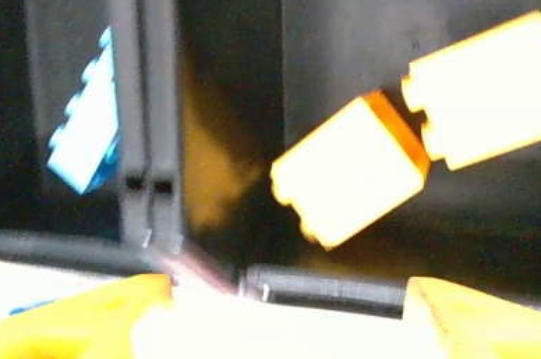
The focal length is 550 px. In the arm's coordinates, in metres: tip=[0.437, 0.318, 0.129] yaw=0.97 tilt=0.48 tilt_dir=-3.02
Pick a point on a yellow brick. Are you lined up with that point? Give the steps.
Yellow brick: at (361, 163)
Where the gripper would land: (372, 189)
Error right in the image ≈ -0.003 m
Error up in the image ≈ 0.009 m
Image right, in the arm's axes = (cos(yaw), sin(yaw)) = (cos(0.97), sin(0.97)) = (0.565, 0.825)
Image up, in the arm's axes = (-sin(yaw), cos(yaw)) = (-0.825, 0.565)
Move = error right × image right + error up × image up = -0.003 × (0.565, 0.825) + 0.009 × (-0.825, 0.565) = (-0.009, 0.003) m
Target = tip + move = (0.437, 0.318) + (-0.009, 0.003) = (0.428, 0.321) m
Length of the move = √((-0.009)² + 0.003²) = 0.009 m
Lined up (within 0.02 m)? 0.009 < 0.02, so yes
